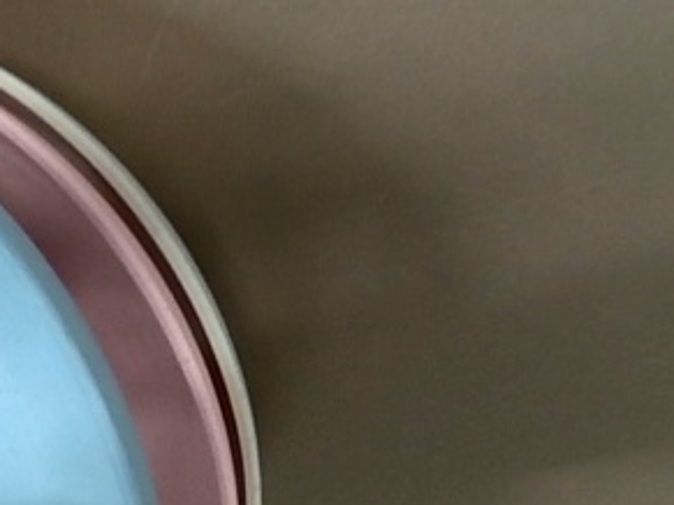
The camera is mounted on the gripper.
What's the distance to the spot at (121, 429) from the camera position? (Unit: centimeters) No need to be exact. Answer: Somewhere near 15 centimeters.
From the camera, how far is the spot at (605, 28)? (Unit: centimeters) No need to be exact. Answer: The depth is 17 centimeters.
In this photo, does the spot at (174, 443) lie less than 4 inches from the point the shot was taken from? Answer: no
